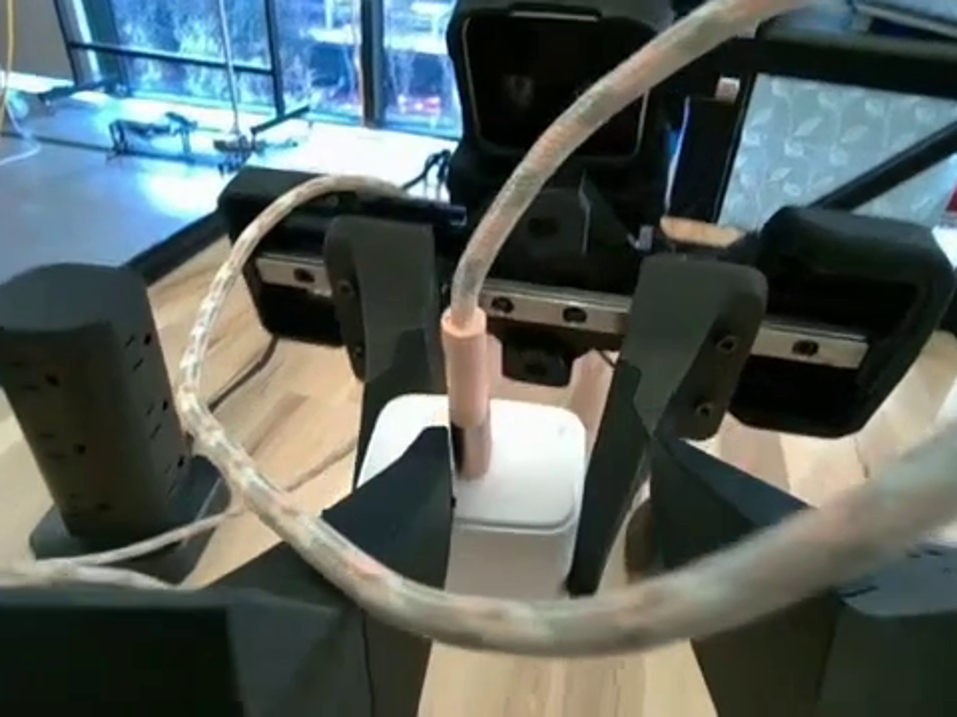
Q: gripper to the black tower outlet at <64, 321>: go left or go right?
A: left
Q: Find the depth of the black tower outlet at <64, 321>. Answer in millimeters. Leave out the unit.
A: 271
